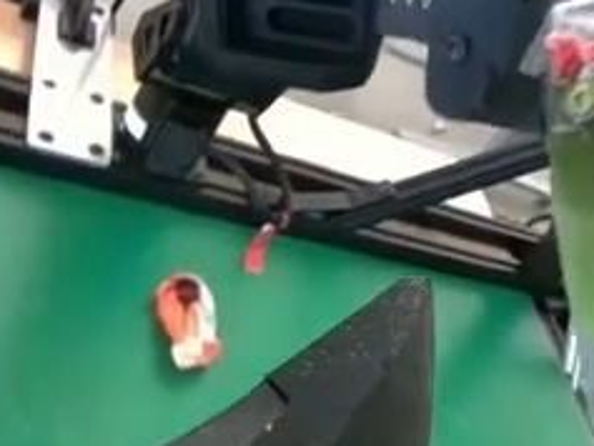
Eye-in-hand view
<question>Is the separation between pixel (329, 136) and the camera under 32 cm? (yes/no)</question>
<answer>No.</answer>
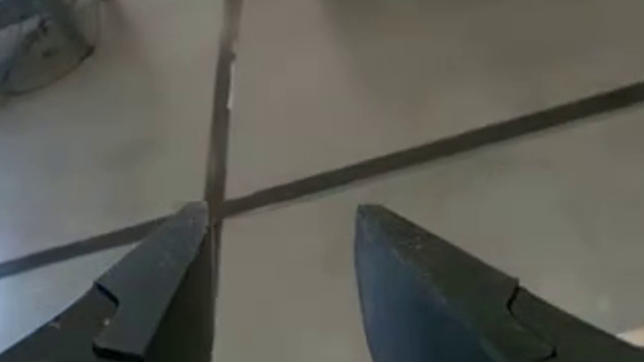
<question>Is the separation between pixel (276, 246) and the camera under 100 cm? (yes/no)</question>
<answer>No.</answer>
